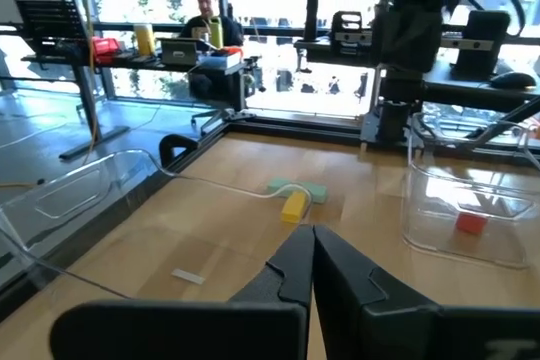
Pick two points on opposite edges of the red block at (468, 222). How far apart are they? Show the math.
Real span ≈ 3.3 cm
Endpoints: (457, 218), (483, 227)
Span in pixels = √((483 - 457)² + (227 - 218)²) = 28 px
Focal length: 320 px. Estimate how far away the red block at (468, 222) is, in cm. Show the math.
Distance from the camera = focal length × real span / span in pixels = 320 × 3.3 / 28 = 37.7 cm
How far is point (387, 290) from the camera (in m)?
0.062
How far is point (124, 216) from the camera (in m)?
0.456
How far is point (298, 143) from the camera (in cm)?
72.7
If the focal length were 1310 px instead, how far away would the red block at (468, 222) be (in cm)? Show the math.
Distance from the camera = focal length × real span / span in pixels = 1310 × 3.3 / 28 = 154.4 cm
